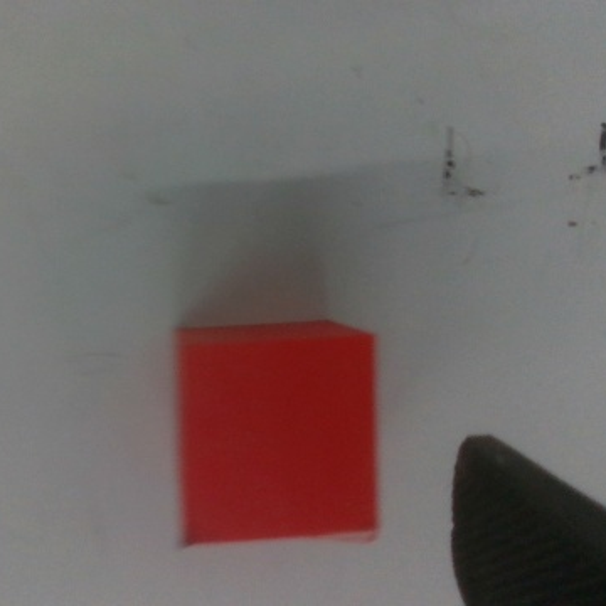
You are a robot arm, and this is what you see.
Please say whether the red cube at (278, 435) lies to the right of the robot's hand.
Yes.
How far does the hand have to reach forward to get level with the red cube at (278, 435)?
0.053m.
